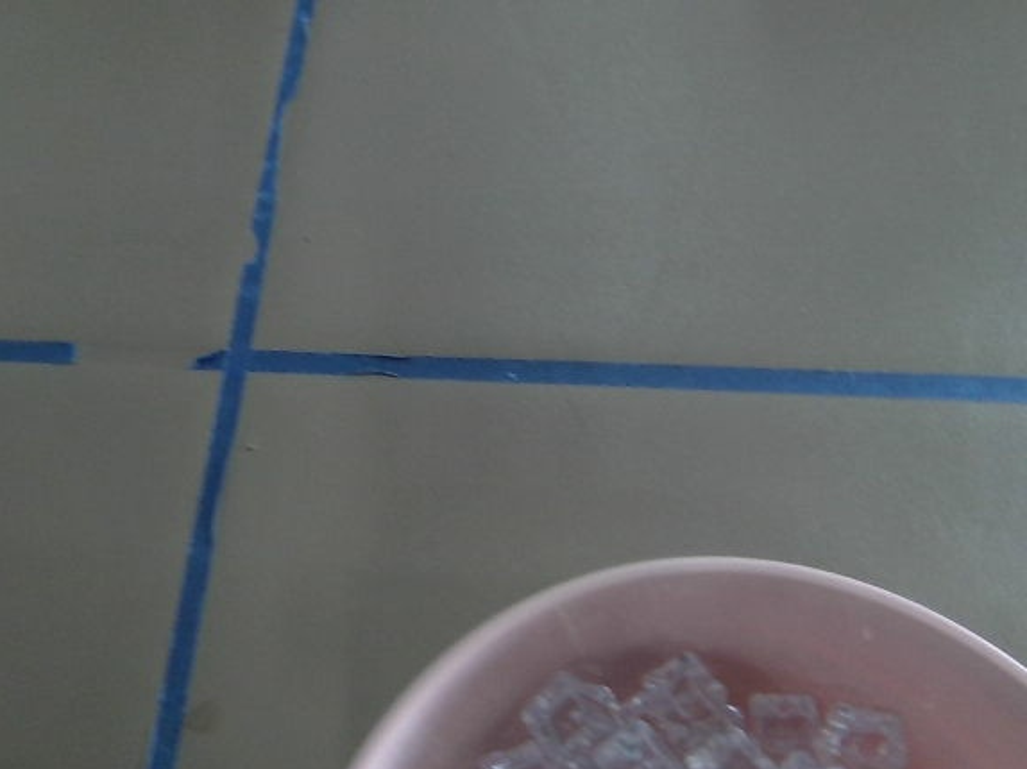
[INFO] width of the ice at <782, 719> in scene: 18 millimeters
